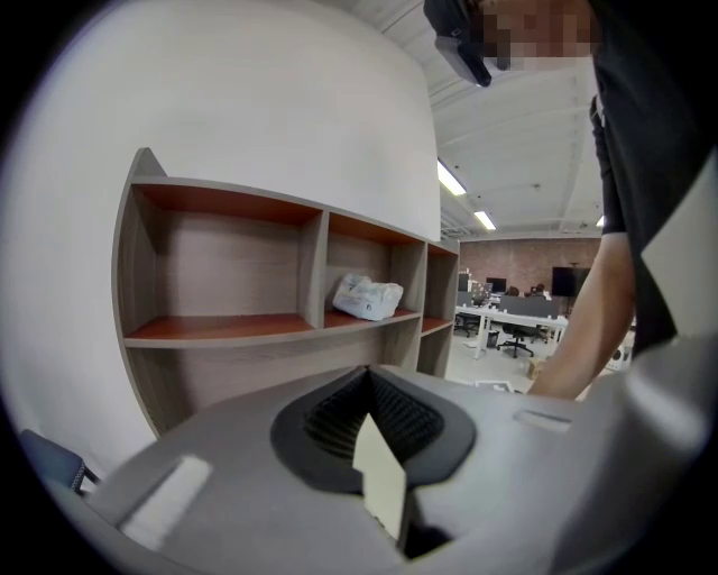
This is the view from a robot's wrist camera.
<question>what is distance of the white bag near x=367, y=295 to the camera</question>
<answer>The depth is 367 mm.</answer>
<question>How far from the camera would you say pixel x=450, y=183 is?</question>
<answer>I'd say 1856 mm.</answer>
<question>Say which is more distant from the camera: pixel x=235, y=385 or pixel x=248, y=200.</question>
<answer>Pixel x=235, y=385 is farther.</answer>
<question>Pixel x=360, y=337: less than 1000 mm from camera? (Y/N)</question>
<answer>Y</answer>
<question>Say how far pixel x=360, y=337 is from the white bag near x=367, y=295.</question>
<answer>~195 mm</answer>
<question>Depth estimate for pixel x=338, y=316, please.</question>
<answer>Maybe 371 mm.</answer>
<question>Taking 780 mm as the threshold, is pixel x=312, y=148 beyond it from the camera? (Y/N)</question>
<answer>N</answer>
